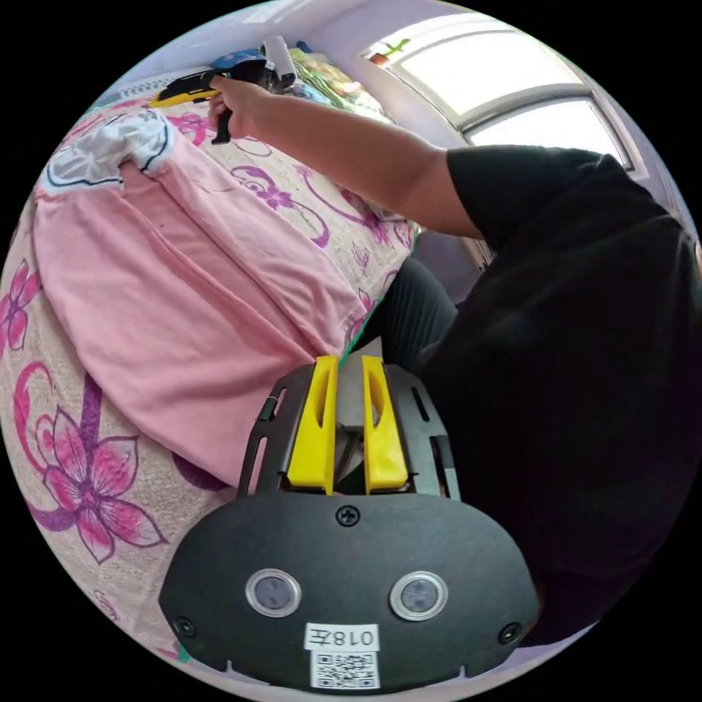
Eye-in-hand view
I wonder if the spot at (411, 325) is further away from the camera than the spot at (295, 478).
yep
Measure how far the spot at (295, 478) and the spot at (317, 221) are from each other.
0.412 meters
What's the depth of the spot at (320, 278) in this frame?
0.294 meters
The spot at (199, 457) is it farther from camera than the spot at (331, 239)?
nope
